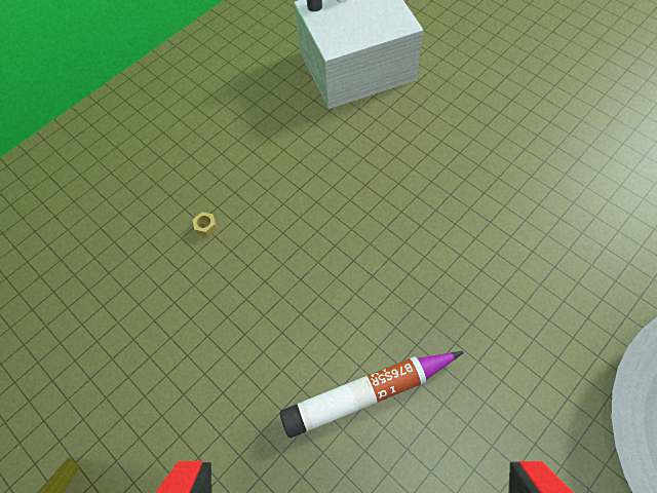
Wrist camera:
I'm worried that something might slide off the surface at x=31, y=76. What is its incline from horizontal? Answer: roughly 90°
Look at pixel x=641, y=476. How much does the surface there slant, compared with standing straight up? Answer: roughly 62°
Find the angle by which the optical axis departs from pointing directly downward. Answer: roughly 27°
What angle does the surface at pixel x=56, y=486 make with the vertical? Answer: roughly 0°
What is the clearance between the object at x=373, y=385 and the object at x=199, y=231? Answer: roughly 12 centimetres
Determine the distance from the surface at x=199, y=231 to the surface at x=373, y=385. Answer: roughly 14 centimetres
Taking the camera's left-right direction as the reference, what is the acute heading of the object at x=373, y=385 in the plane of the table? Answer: roughly 21°
